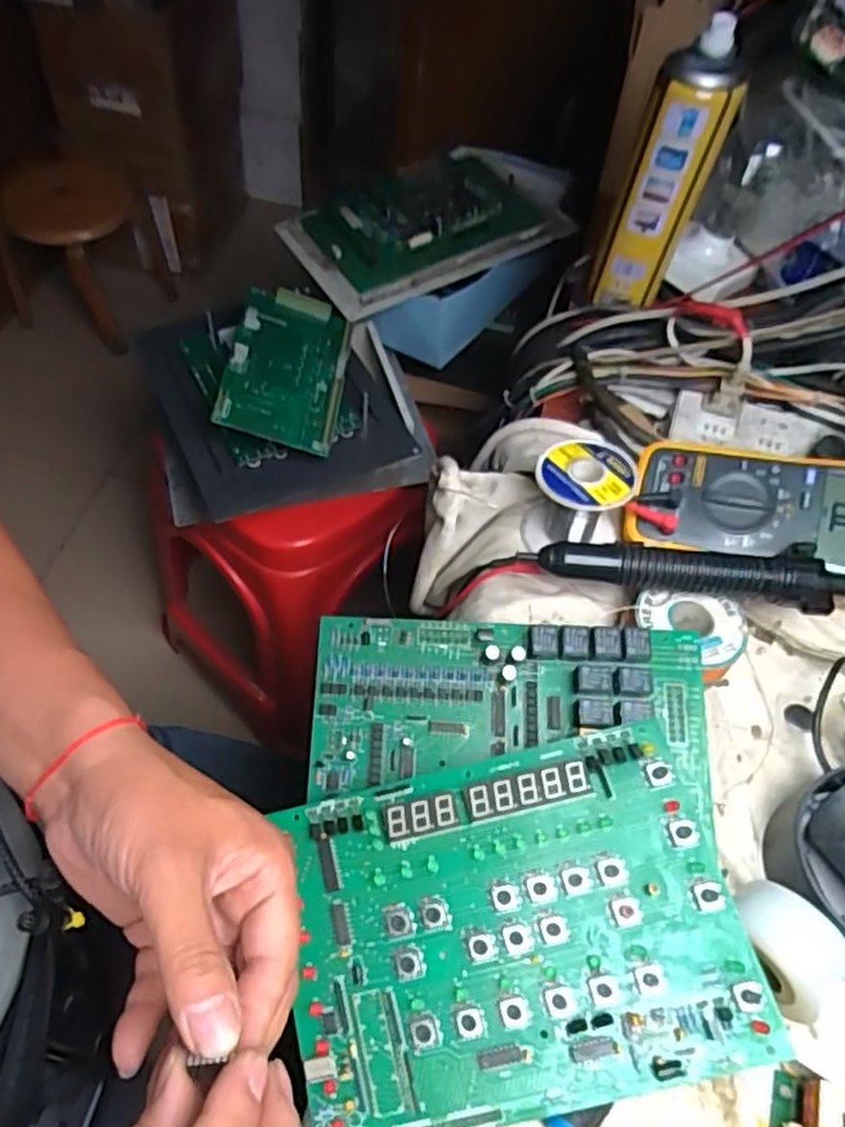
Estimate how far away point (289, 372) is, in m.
0.762
